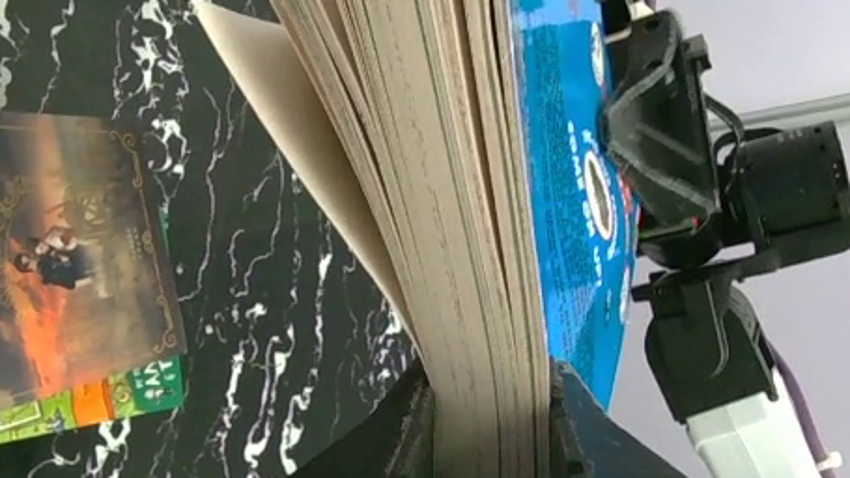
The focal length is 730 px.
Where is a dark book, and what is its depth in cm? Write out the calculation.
Location: (42, 294)
Opposite edges: (45, 116), (45, 396)
Size in pixels = 396 - 116 = 280 px
Physical size ≈ 14.7 cm
Depth = focal length * physical size / size in pixels = 730 * 14.7 / 280 = 38.3 cm
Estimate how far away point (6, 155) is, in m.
0.360
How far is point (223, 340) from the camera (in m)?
0.544
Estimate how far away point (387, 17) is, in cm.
11.1
